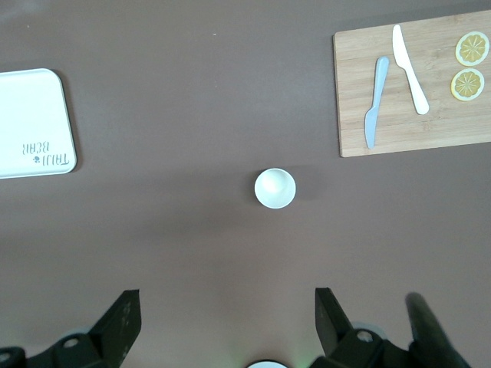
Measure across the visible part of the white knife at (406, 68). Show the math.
Physical size ≈ 16.8 cm
Endpoints: (392, 30), (423, 113)
Size in pixels = √((423 - 392)² + (113 - 30)²) = 89 px
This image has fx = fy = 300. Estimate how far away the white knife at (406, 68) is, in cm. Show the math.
Distance = focal length · physical size / size in pixels = 300 · 16.8 / 89 = 56.6 cm
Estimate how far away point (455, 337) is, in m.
0.670
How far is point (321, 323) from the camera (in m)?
0.135
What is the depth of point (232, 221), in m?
0.653
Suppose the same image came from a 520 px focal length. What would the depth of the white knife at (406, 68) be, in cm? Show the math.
Distance = focal length · physical size / size in pixels = 520 · 16.8 / 89 = 98.2 cm
